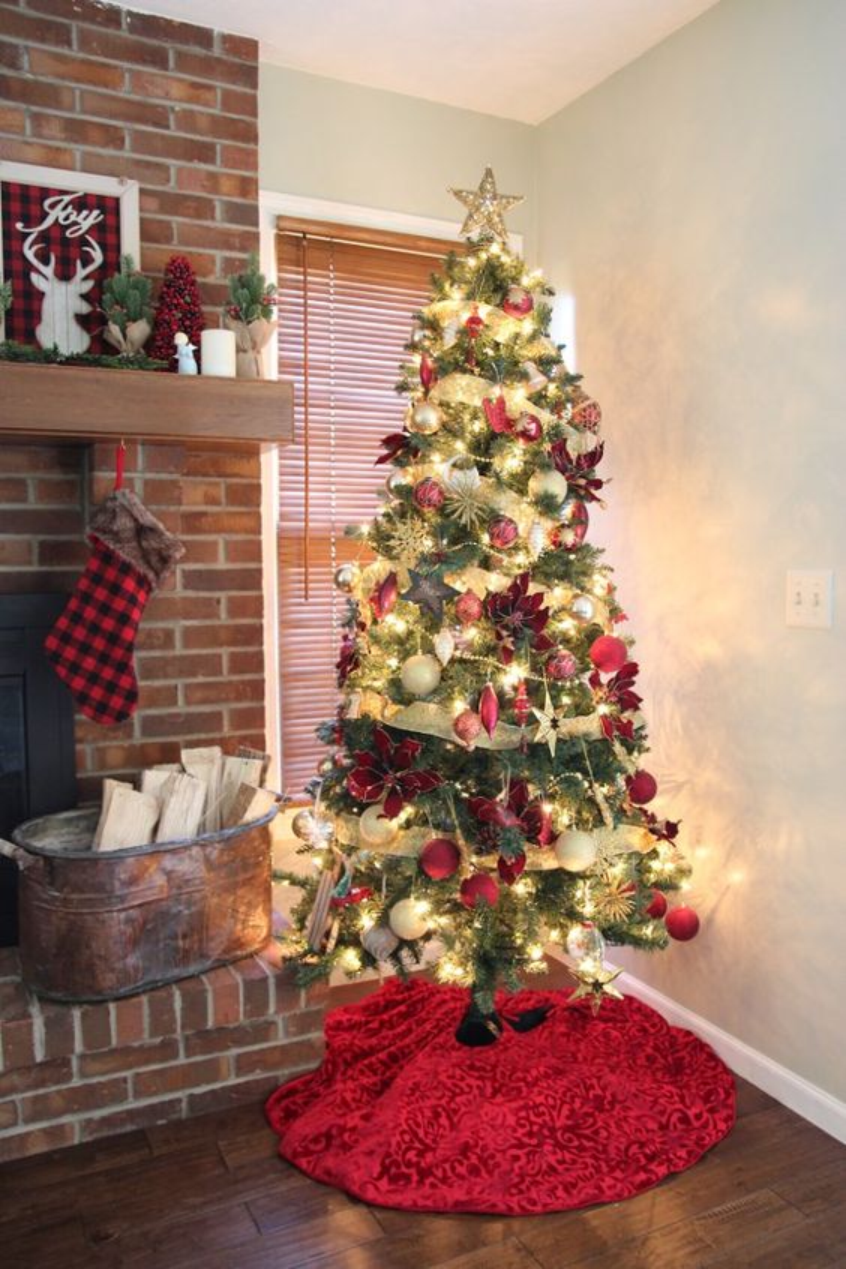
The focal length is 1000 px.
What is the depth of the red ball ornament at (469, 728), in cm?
197.2
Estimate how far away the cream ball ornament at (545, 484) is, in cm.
210.2
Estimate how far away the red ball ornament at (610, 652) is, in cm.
210.7
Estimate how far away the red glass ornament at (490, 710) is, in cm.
197.2
